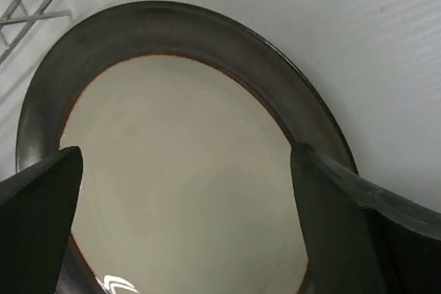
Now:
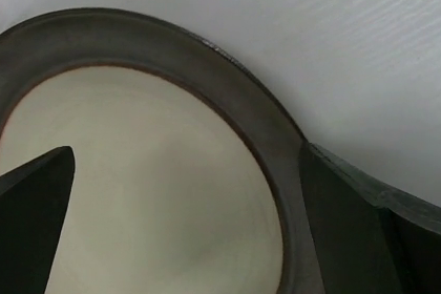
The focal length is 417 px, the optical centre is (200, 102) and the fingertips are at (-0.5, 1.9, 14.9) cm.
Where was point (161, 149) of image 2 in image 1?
[211, 138]
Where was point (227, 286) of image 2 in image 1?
[253, 280]
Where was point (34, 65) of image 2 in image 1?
[112, 47]
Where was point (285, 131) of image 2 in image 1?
[327, 134]
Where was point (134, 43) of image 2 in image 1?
[203, 37]
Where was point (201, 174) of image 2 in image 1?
[244, 167]
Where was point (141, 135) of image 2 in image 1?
[195, 124]
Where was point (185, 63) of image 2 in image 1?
[246, 61]
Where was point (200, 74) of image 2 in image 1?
[258, 72]
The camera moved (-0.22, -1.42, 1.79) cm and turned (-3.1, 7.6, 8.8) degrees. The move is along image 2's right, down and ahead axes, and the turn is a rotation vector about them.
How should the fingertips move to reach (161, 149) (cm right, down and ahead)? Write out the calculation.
In image 1: (211, 138)
Lens distortion: small
Without the rotation = (211, 138) rotated by (3.1, -7.6, -8.8) degrees = (159, 118)
Disparity in y = 118 - 149 = -31 px
Pixels from centre = 118 - 102 = 16 px
Depth = (focal length * move down - pixels from centre * move ahead) / disparity = (417 * (-1.42) - 16 * 1.79) / (-31) = (-592.14 - 28.64) / (-31) = -620.78 / (-31) = 20.0 cm
Right of the camera = (x - centre x) * depth / focal length = (161 - 200) * 20.0 / 417 = -1.9 cm
Down from the camera = (y - centre y) * depth / focal length = (149 - 102) * 20.0 / 417 = 2.3 cm
Offset = (right, down, depth) - fingertips = (-1.9, 2.3, 20.0) - (-0.5, 1.9, 14.9) = (-1.4, 0.4, 5.1) cm
Between the fingers? no
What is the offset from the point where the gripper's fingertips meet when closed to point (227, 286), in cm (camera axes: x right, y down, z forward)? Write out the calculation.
In image 1: (253, 280)
Lens distortion: small
Without the rotation = (253, 280) rotated by (3.1, -7.6, -8.8) degrees = (221, 246)
Disparity in y = 246 - 286 = -40 px
Pixels from centre = 246 - 102 = 144 px
Depth = (focal length * move down - pixels from centre * move ahead) / disparity = (417 * (-1.42) - 144 * 1.79) / (-40) = (-592.14 - 257.76) / (-40) = -849.9 / (-40) = 21.2 cm
Right of the camera = (x - centre x) * depth / focal length = (227 - 200) * 21.2 / 417 = 1.4 cm
Down from the camera = (y - centre y) * depth / focal length = (286 - 102) * 21.2 / 417 = 9.4 cm
Offset = (right, down, depth) - fingertips = (1.4, 9.4, 21.2) - (-0.5, 1.9, 14.9) = (1.9, 7.5, 6.3) cm
Between the fingers? no
